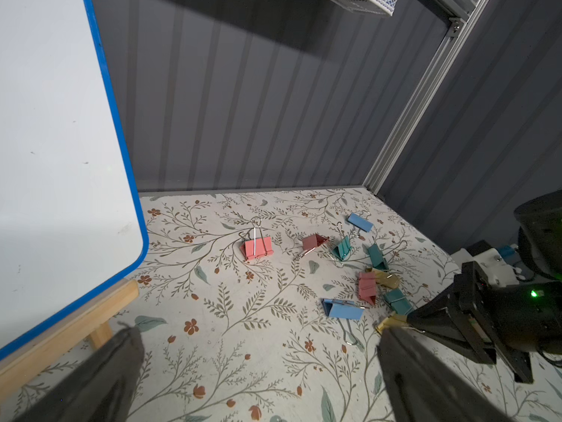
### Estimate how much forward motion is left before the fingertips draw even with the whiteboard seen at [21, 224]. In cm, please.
6.6

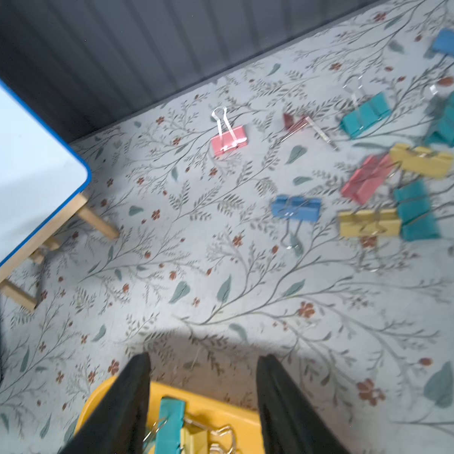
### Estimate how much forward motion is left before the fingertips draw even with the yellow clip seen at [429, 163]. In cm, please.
18.8

